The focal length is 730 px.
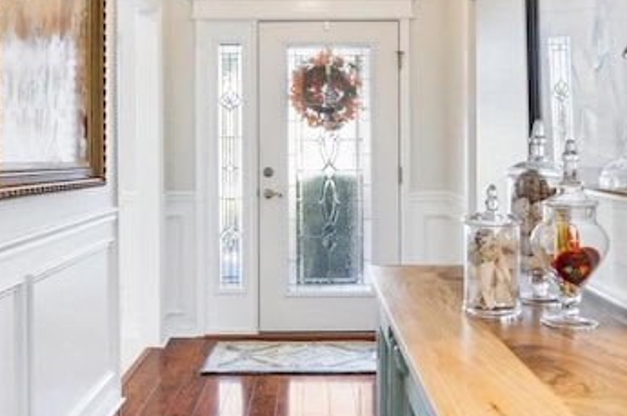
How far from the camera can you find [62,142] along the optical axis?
2.72 m

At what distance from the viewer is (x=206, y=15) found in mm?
4616

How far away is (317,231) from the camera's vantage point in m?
4.82

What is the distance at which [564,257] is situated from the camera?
1.43 meters

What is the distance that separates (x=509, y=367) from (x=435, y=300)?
1.67 ft

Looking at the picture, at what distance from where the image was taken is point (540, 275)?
168cm

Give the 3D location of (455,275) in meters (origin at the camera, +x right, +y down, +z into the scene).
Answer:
(0.39, 0.18, 2.02)

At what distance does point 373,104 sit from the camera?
476 cm

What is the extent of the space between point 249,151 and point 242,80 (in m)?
0.46

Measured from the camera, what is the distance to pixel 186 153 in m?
4.69

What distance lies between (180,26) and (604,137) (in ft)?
11.5

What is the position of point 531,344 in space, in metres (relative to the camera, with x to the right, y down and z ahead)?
(0.39, 0.24, 1.32)

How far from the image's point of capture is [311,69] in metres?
4.73

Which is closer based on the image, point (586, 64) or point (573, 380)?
point (573, 380)

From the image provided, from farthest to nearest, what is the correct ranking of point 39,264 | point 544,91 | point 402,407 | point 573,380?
point 39,264 > point 544,91 > point 402,407 > point 573,380

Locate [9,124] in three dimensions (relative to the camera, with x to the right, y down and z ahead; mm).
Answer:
(-929, -257, 2222)

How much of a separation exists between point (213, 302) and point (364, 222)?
3.65 feet

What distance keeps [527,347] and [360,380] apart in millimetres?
2744

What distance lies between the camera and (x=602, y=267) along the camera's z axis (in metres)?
1.66

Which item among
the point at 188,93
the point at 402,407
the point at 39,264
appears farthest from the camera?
the point at 188,93

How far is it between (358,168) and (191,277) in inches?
51.0

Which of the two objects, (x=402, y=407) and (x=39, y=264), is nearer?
(x=402, y=407)

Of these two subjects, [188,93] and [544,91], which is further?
[188,93]
